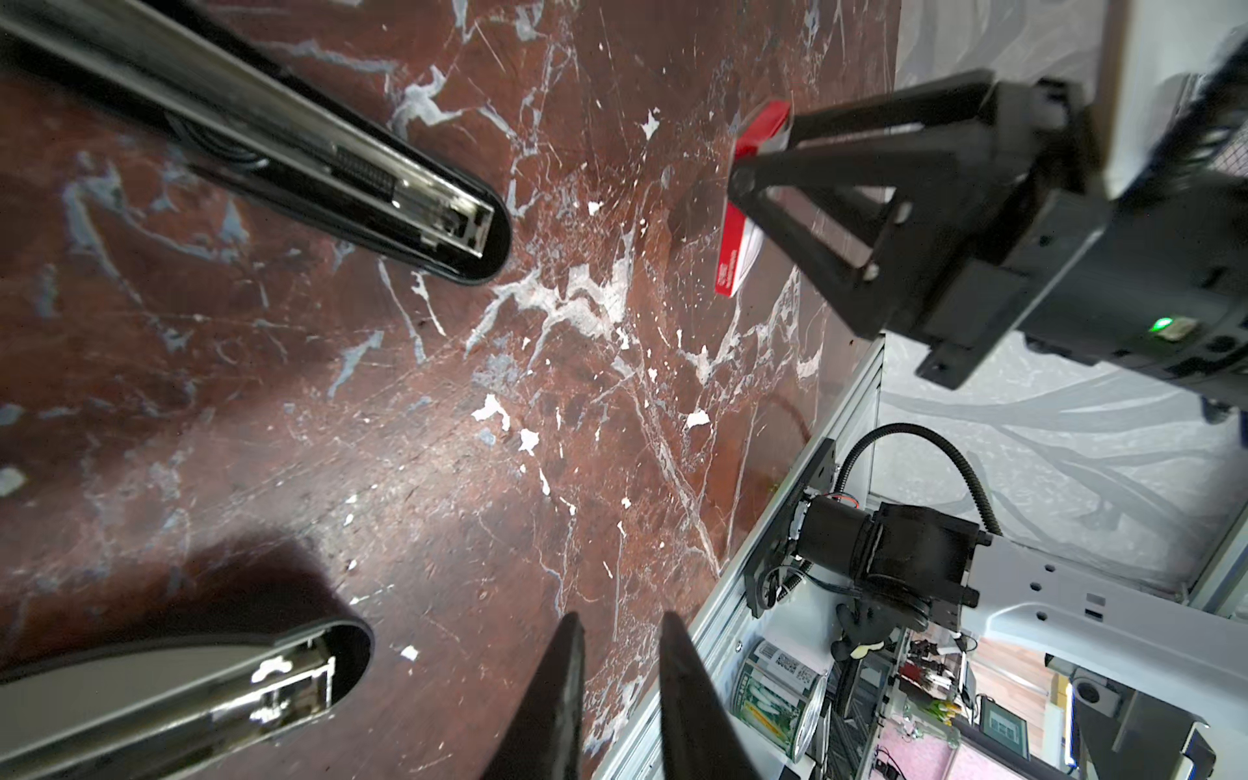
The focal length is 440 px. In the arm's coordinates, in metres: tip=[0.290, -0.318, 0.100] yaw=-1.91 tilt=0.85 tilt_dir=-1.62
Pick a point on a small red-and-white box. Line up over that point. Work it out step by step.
Small red-and-white box: pixel (736, 249)
Going straight down, the gripper lands at: (424, 500)
Offset right in the image ~ 0.128 m
Offset up in the image ~ 0.080 m
Image right, in the arm's axes = (cos(yaw), sin(yaw)) = (cos(-1.91), sin(-1.91)) = (-0.333, -0.943)
Image up, in the arm's axes = (-sin(yaw), cos(yaw)) = (0.943, -0.333)
Move = offset right * image right + offset up * image up = 0.128 * (-0.333, -0.943) + 0.080 * (0.943, -0.333) = (0.033, -0.147) m
Target = tip + move = (0.290, -0.318) + (0.033, -0.147) = (0.323, -0.465) m
Length of the move = sqrt(0.033**2 + (-0.147)**2) = 0.151 m
Lined up already (within 0.02 m)? 0.151 >= 0.02, so no
